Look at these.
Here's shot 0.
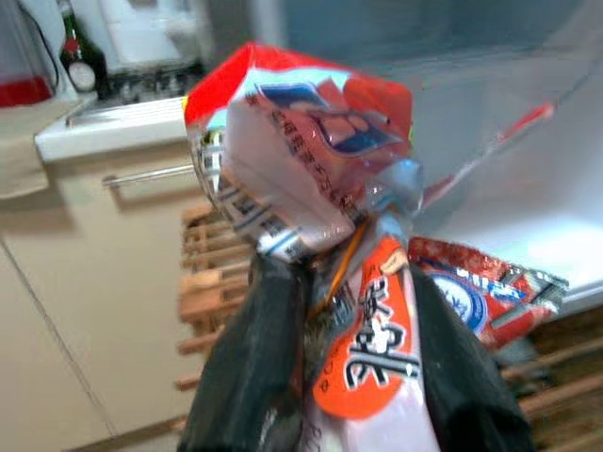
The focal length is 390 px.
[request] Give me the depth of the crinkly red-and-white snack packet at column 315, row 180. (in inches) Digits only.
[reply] 3.1
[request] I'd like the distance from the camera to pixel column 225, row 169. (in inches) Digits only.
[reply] 3.1
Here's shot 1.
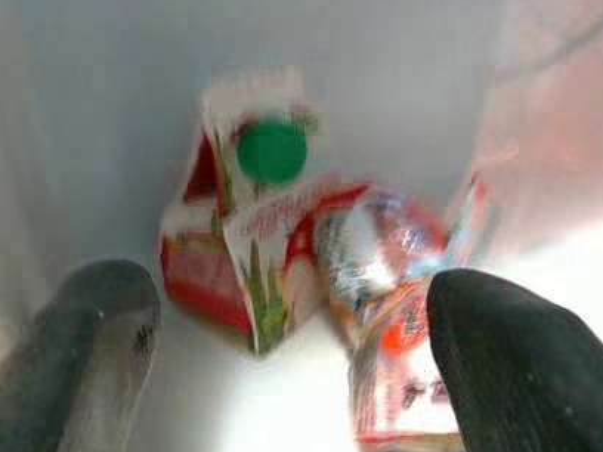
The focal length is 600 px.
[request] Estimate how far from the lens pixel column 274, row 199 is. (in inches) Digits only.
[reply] 9.6
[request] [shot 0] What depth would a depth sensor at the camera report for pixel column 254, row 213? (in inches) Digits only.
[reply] 3.2
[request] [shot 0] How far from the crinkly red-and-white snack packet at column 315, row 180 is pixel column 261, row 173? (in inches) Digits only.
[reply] 0.4
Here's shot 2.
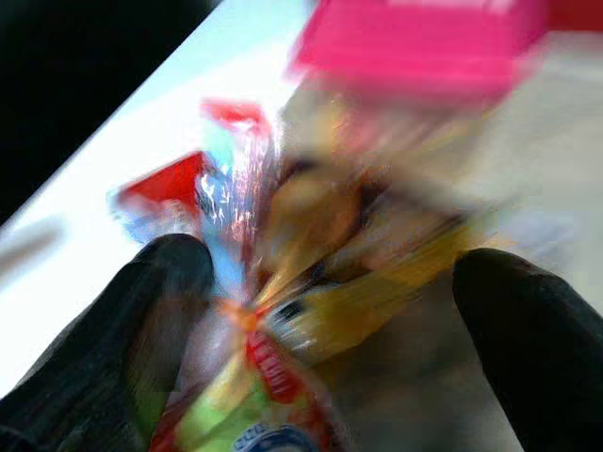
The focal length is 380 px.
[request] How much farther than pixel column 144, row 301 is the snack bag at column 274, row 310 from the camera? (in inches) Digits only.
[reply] 1.4
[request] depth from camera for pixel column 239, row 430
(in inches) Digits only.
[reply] 3.7
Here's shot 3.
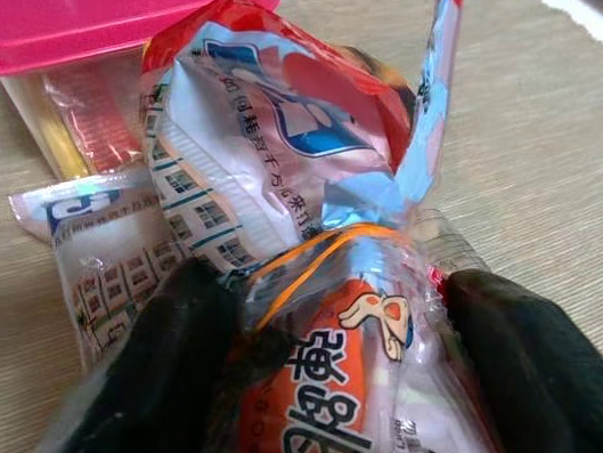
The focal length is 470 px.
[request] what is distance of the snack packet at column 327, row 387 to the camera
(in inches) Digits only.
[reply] 2.6
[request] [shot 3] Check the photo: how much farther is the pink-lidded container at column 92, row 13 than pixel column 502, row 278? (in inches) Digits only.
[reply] 2.1
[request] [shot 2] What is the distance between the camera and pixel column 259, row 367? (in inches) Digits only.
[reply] 3.8
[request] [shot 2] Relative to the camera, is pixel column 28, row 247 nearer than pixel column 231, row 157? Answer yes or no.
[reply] No
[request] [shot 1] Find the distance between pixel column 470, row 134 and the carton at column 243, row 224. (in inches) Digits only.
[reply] 7.8
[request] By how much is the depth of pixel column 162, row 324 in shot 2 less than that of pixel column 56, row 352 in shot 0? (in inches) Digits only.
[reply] 25.3
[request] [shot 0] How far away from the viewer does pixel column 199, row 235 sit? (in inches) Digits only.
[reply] 23.6
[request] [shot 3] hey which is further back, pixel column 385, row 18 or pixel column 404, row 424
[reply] pixel column 385, row 18
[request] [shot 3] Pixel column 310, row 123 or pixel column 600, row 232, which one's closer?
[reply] pixel column 310, row 123
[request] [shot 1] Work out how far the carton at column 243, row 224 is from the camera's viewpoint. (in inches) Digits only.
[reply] 9.4
